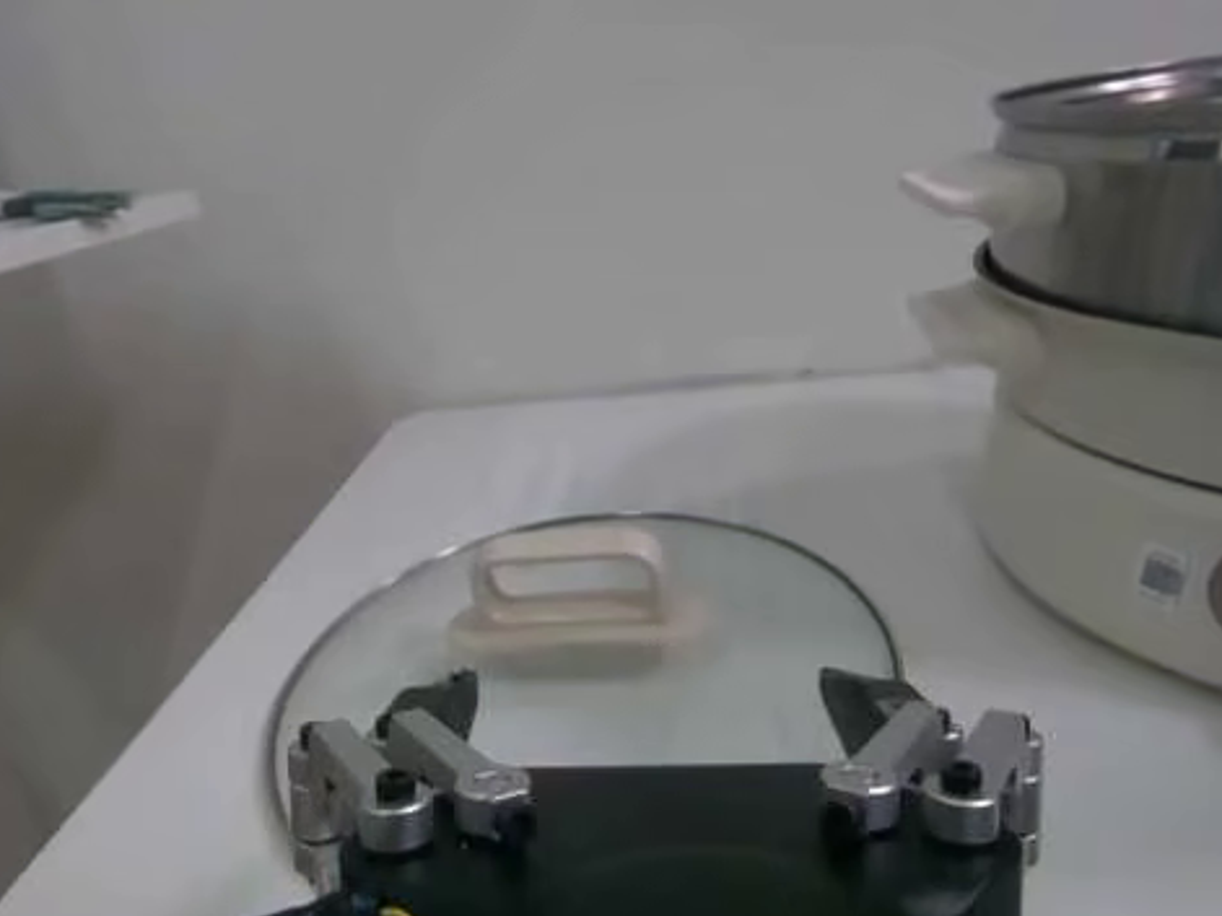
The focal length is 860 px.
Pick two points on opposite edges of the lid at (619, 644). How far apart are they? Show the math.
Physical size ≈ 28.8 cm
Opposite edges: (296, 668), (883, 626)
Size in pixels = √((883 - 296)² + (668 - 626)²) = 589 px
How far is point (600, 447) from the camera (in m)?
0.65
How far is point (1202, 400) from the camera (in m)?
0.29
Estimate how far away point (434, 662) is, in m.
0.42
